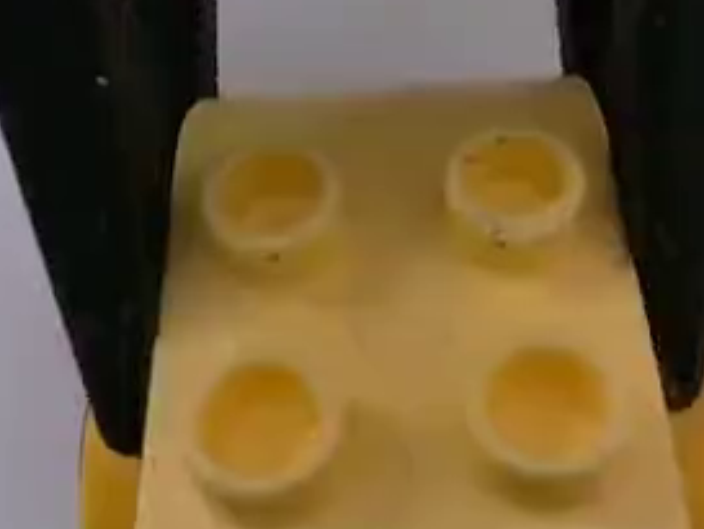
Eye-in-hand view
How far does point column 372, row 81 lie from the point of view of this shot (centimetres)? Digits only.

17.1

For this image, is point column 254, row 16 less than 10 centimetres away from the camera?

No

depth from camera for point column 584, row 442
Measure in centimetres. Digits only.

6.5

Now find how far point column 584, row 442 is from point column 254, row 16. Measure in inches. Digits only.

5.4

